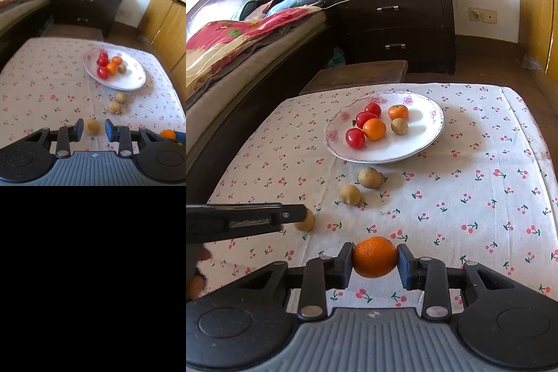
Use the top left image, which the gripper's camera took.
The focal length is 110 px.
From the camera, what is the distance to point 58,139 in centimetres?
7.6

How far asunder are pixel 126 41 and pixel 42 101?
113.2 cm

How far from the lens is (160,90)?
1.009 ft

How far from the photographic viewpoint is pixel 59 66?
11.06 inches

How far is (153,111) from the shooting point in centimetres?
25.5

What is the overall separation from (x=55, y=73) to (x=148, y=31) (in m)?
1.211

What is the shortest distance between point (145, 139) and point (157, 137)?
0.049ft

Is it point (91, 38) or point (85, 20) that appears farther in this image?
point (85, 20)

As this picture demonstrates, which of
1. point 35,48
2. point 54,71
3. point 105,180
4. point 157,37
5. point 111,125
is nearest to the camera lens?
point 105,180

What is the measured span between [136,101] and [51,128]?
213 mm

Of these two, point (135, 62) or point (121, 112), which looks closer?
point (121, 112)

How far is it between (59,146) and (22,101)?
7.18 inches

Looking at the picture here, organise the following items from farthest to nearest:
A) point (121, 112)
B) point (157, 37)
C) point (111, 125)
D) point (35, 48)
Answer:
point (157, 37) → point (35, 48) → point (121, 112) → point (111, 125)

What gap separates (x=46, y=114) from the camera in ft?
0.641

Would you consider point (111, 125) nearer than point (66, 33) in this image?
Yes

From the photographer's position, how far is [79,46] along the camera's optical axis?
36.7 centimetres

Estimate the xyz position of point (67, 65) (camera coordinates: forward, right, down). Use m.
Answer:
(0.292, -0.071, -0.080)

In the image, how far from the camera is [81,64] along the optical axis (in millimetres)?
305

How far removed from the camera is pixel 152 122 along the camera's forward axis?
235 mm

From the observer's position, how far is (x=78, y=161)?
0.052 meters

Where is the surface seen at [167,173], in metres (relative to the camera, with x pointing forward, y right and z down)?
(0.034, 0.040, 0.043)

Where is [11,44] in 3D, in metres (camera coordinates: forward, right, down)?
(0.285, -0.309, -0.187)
